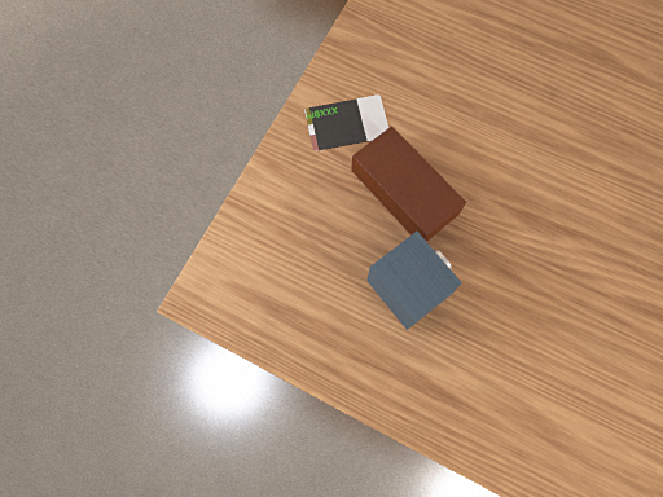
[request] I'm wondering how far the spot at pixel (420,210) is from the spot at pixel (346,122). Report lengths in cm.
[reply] 14
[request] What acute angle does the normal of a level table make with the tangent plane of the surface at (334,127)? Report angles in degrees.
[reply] 90
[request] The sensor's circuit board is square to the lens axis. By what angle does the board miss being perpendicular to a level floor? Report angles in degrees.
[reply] 73
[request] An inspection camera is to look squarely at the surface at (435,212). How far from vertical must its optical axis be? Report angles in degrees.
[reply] 0
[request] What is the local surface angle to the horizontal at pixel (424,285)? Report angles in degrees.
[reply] 0
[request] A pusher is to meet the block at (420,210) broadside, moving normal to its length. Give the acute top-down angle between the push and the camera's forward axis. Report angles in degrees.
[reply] 50
